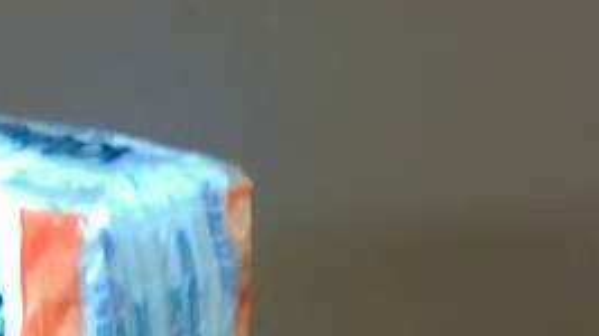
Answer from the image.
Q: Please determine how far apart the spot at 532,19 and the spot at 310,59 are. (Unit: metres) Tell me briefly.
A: The real-world distance between the spot at 532,19 and the spot at 310,59 is approximately 0.074 metres.
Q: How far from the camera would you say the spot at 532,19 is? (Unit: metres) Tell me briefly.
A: The spot at 532,19 appears at a camera distance of 0.272 metres.
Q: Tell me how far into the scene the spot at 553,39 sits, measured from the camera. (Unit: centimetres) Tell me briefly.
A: Relative to the camera, the spot at 553,39 sits at a depth of 27.8 centimetres.
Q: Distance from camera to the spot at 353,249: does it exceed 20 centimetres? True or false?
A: true
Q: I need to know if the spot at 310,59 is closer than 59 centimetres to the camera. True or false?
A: true
